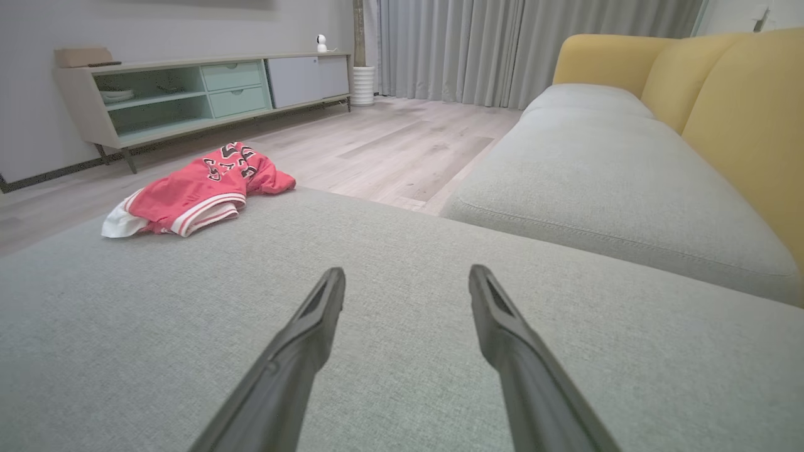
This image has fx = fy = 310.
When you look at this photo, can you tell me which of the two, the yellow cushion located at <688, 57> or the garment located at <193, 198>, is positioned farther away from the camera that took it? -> yellow cushion
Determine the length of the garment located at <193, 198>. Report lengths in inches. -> 9
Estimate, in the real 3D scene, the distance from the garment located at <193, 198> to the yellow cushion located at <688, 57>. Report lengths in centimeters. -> 197
